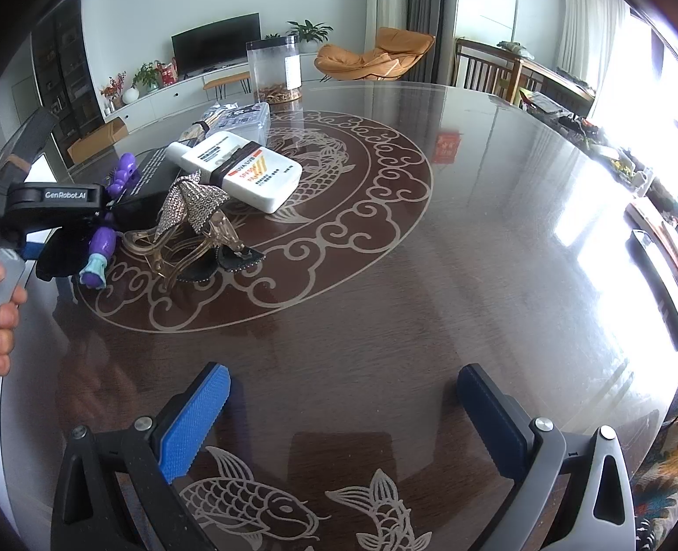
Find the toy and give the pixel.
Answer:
(102, 243)

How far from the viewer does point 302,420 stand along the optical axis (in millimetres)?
108

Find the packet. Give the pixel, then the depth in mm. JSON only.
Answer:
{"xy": [241, 117], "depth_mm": 255}

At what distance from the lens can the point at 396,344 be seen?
131 millimetres

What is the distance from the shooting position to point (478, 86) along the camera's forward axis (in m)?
1.92

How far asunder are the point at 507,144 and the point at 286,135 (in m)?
0.31

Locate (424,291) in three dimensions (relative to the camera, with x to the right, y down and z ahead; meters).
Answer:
(0.049, 0.009, 0.150)

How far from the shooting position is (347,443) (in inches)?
3.99

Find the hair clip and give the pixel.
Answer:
(193, 233)

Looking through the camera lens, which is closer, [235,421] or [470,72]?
[235,421]

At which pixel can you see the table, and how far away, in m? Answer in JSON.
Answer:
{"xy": [425, 272], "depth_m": 0.159}

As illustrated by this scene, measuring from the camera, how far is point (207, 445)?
98 mm

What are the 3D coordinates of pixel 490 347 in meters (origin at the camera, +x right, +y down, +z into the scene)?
(0.083, 0.039, 0.127)

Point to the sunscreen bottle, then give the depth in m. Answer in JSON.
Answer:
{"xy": [241, 171], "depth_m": 0.178}

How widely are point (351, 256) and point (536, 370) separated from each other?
0.13 metres

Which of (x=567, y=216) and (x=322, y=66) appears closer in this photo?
(x=567, y=216)

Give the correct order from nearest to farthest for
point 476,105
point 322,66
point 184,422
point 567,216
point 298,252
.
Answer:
point 184,422 < point 298,252 < point 567,216 < point 476,105 < point 322,66

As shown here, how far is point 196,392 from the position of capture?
0.08m

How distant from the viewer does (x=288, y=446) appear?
0.328 ft

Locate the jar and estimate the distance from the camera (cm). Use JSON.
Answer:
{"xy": [274, 71], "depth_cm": 35.0}

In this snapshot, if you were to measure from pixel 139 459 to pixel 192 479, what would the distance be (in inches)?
2.52

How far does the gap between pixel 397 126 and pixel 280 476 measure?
0.37m

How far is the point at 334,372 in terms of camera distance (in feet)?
0.40
